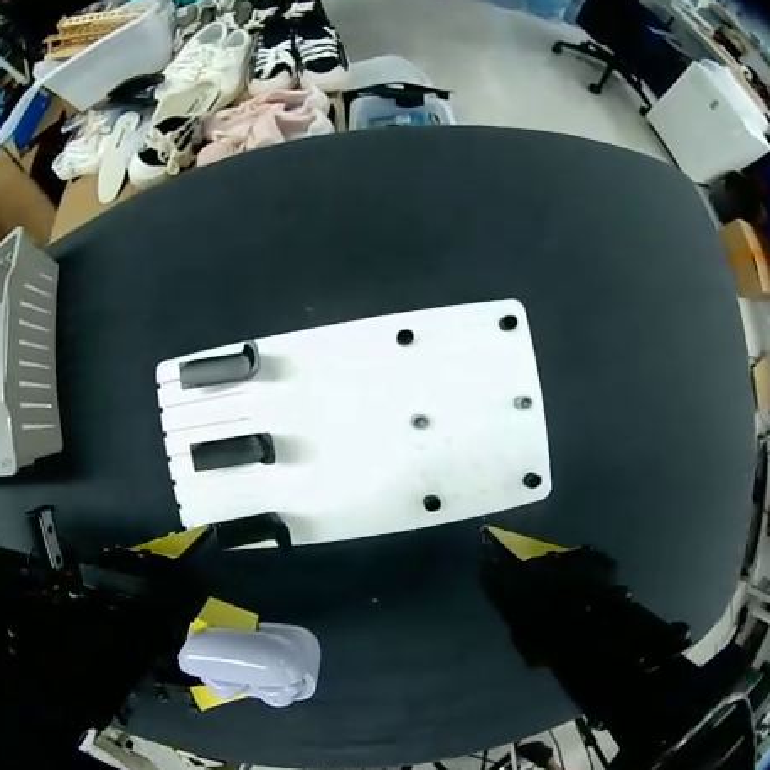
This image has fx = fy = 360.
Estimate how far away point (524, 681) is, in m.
0.25
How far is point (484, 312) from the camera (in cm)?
24.9
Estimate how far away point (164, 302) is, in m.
0.27
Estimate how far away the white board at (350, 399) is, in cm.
26.6
